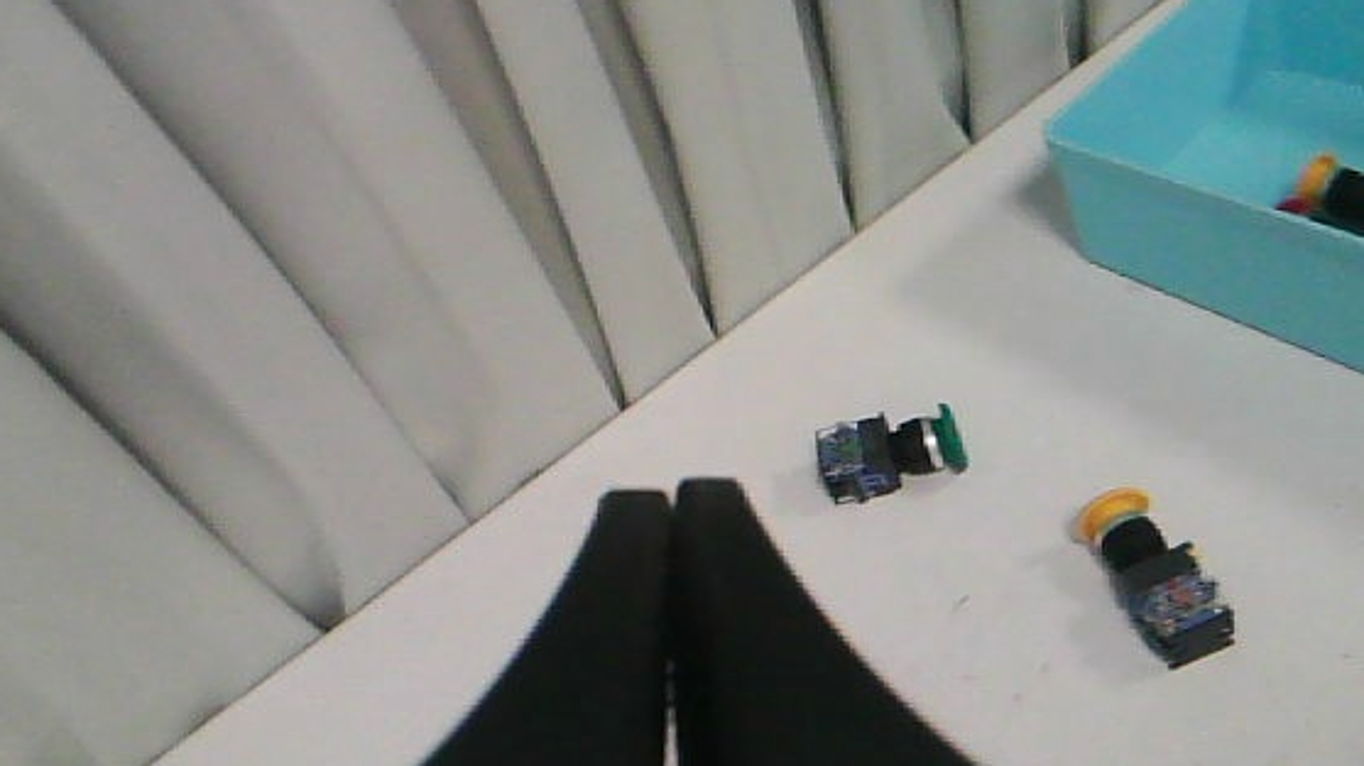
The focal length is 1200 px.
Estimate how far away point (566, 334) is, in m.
0.697
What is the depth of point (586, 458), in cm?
74.7
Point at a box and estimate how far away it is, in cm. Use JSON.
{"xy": [1321, 47], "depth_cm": 78.5}
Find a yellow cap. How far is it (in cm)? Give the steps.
Location: (1115, 502)
Endpoints: (1075, 533), (1143, 489)
Size in the image = √((1143 - 1075)² + (533 - 489)²) = 81 px
Actual size ≈ 3.9 cm
Depth = focal length · actual size / size in the image = 1200 · 3.9 / 81 = 57.8 cm
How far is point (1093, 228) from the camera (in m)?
0.715
